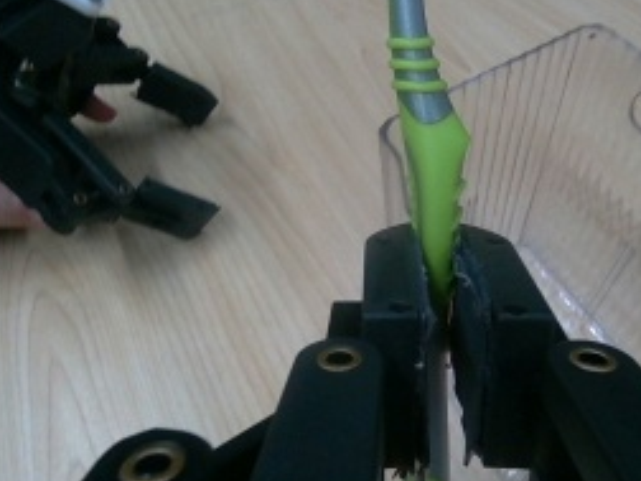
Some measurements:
What's the distance from my viewpoint to the green toothbrush at (433, 184)? In inches, please. Answer in JSON.
Answer:
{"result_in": 3.6}
So is pixel (540, 52) further from the camera than 3.8 inches, would you say? Answer in JSON.
Answer:
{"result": true}
Give me the range from the camera to pixel (326, 263). In inches, please. Answer in JSON.
Answer:
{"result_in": 10.8}
What's the z-distance of pixel (95, 75) from the camera? In inches, please. Answer in JSON.
Answer:
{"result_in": 11.6}
